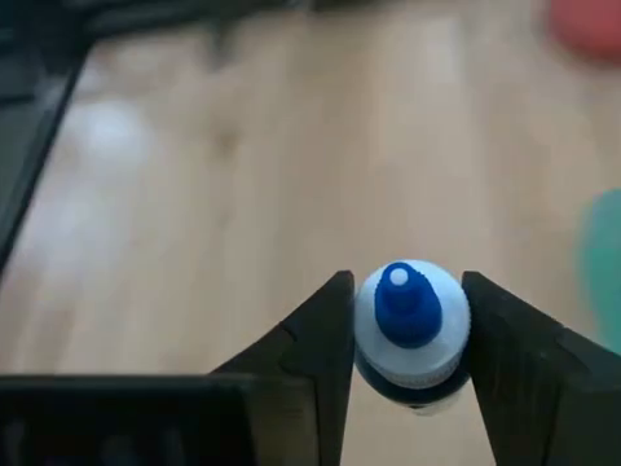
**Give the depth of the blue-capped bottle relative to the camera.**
8.0cm.

